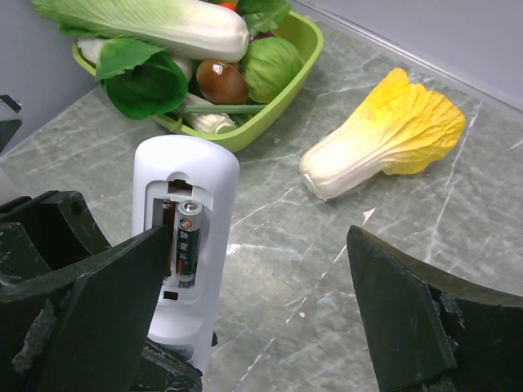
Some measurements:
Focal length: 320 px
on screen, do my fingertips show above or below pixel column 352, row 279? The fingertips appear above pixel column 352, row 279 in the image.
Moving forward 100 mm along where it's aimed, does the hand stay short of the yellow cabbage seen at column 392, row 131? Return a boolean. True
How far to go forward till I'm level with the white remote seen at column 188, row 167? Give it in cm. Counting only the direction the gripper points, the white remote seen at column 188, row 167 is ahead of the jaw tips by 0.9 cm.
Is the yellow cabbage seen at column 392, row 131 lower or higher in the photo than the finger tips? In the photo, the yellow cabbage seen at column 392, row 131 appears higher than the finger tips.
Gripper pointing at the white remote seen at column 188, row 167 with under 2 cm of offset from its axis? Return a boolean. False
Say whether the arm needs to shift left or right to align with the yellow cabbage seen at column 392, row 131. For alignment with the yellow cabbage seen at column 392, row 131, the direction of travel is right.
